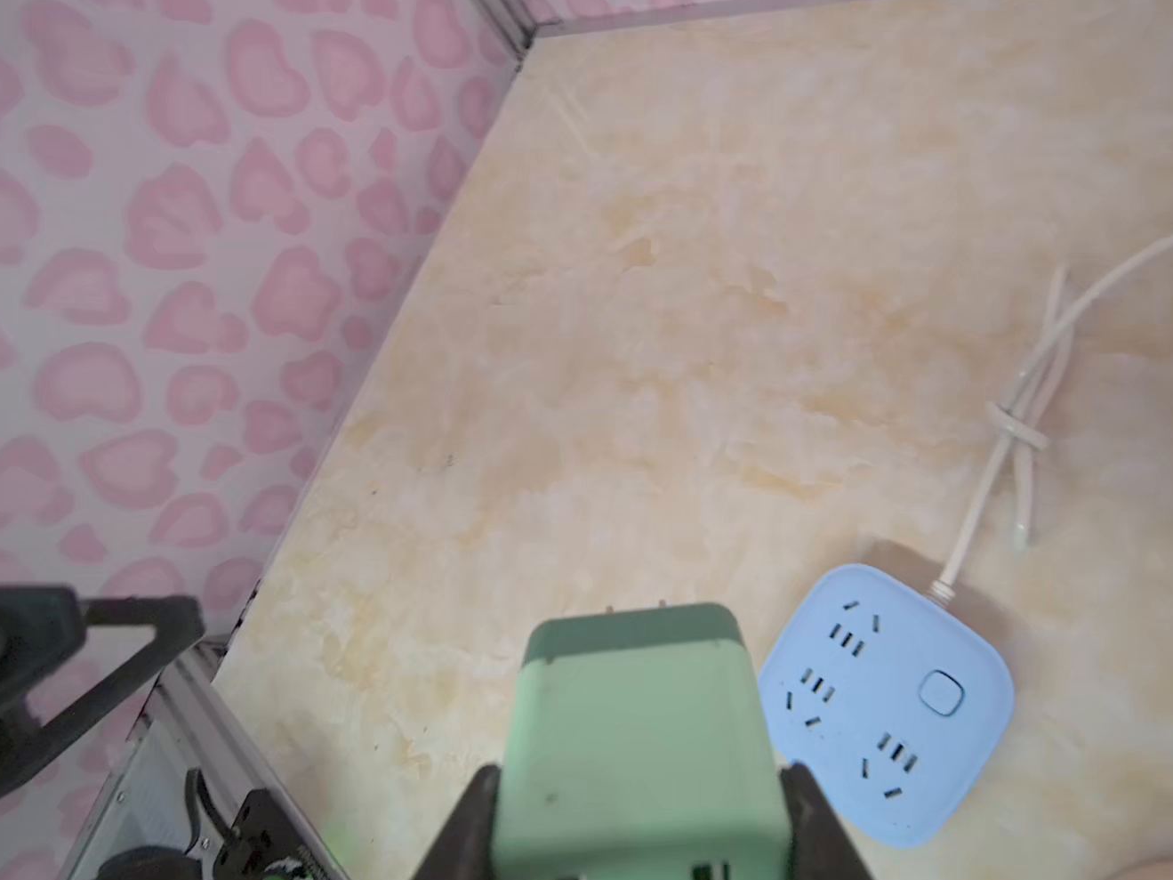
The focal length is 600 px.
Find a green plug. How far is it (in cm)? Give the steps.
Pixel: (640, 839)
Endpoints: (497, 800), (775, 769)
Span in the image = √((775 − 497)² + (800 − 769)²) = 280 px
Actual span ≈ 3.8 cm
Depth = focal length × actual span / span in the image = 600 × 3.8 / 280 = 8.1 cm
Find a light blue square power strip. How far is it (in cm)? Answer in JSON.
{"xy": [884, 683], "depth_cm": 27.6}
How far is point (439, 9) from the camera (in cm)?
64.1
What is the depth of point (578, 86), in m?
0.591
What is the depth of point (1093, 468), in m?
0.289
